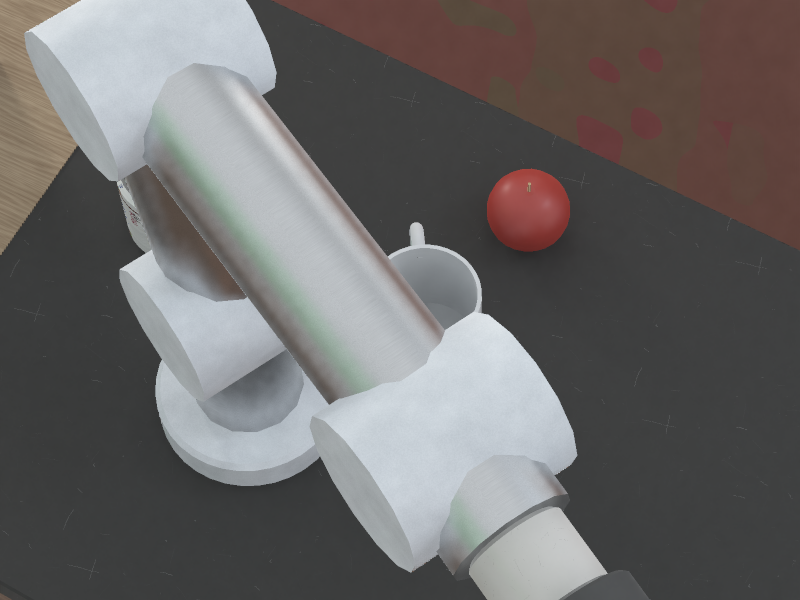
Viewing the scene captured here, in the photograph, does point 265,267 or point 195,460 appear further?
point 195,460

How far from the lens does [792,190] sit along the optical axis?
235.9cm

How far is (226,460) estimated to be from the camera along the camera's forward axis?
67.23 inches

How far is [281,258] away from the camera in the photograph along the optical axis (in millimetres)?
1361

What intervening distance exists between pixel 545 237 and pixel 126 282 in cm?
35.2

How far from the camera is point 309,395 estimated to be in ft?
5.677

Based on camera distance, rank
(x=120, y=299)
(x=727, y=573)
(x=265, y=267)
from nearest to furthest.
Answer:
(x=265, y=267) → (x=727, y=573) → (x=120, y=299)

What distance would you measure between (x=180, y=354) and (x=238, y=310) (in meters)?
0.051

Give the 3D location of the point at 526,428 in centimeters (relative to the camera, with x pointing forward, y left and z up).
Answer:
(132.3, -7.1, -7.2)

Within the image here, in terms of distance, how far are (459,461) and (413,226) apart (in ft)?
1.523

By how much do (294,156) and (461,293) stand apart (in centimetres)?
39.7

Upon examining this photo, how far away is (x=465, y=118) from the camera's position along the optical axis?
1.881 m

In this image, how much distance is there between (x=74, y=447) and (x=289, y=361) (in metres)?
0.200

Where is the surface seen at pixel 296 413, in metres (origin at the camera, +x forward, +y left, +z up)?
(1.724, 0.076, -0.083)

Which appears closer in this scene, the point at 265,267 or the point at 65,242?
the point at 265,267

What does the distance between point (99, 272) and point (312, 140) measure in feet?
0.660

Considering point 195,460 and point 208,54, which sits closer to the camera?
point 208,54

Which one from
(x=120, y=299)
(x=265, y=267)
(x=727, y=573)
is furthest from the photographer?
(x=120, y=299)

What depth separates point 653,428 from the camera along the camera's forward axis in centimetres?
174.9

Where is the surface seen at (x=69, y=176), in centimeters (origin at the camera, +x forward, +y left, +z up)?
(186.5, 26.2, 9.8)

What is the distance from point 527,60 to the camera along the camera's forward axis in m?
2.427

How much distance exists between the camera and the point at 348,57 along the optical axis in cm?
191.1

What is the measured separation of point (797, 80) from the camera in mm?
2201
